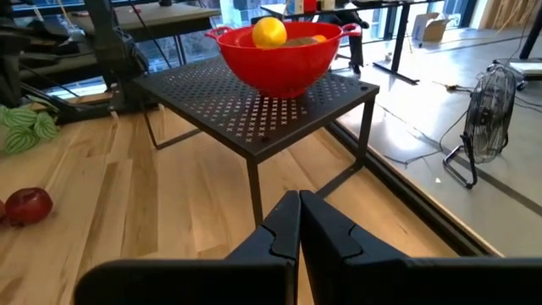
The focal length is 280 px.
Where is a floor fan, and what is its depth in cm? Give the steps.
Position in the image: (484, 136)
Edge pixels: (463, 182), (509, 70)
Size in the image = √((509 - 463)² + (182 - 70)²) = 121 px
Actual size ≈ 67.1 cm
Depth = focal length × actual size / size in the image = 280 × 67.1 / 121 = 155.3 cm
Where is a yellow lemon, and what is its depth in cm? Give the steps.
Position in the image: (269, 35)
Edge pixels: (252, 32), (285, 32)
Size in the image = 285 - 252 = 33 px
Actual size ≈ 4.0 cm
Depth = focal length × actual size / size in the image = 280 × 4.0 / 33 = 33.9 cm
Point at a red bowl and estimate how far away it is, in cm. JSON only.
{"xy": [279, 70], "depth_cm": 29.2}
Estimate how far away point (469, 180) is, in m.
1.612
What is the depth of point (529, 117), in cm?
218.4
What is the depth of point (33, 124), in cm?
52.1
